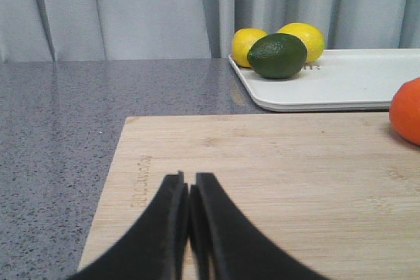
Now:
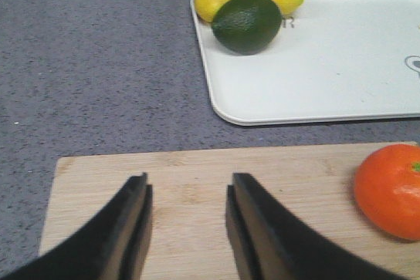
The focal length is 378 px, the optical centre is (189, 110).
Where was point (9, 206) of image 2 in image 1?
[85, 147]
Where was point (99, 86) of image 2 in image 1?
[156, 96]
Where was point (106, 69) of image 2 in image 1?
[161, 89]
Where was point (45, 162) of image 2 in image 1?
[113, 128]
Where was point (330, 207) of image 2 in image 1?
[370, 140]
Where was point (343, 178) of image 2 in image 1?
[380, 127]
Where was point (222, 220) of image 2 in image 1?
[271, 144]
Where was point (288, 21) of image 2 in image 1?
[314, 66]
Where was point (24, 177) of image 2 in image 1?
[97, 134]
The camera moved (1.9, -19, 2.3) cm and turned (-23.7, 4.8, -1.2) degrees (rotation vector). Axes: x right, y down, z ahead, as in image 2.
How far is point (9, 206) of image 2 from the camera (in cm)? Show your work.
Match in image 1: (85, 147)
Lens distortion: small
Corrected for the turn = (85, 147) rotated by (23.7, -4.8, 1.2) degrees = (44, -18)
Parallax in y = -18 - 206 = -224 px
Pixels from centre = -18 - 110 = -128 px
Depth = (focal length × move down - pixels from centre × move ahead) / parallax = (378 × (-19) - (-128) × 2.3) / (-224) = (-7182 - (-294.4)) / (-224) = -6887.6 / (-224) = 30.7 cm
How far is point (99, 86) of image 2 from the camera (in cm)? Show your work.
Match in image 1: (156, 96)
Lens distortion: small
Corrected for the turn = (156, 96) rotated by (23.7, -4.8, 1.2) degrees = (120, -75)
Parallax in y = -75 - 86 = -161 px
Pixels from centre = -75 - 110 = -185 px
Depth = (focal length × move down - pixels from centre × move ahead) / parallax = (378 × (-19) - (-185) × 2.3) / (-161) = (-7182 - (-425.5)) / (-161) = -6756.5 / (-161) = 42.0 cm
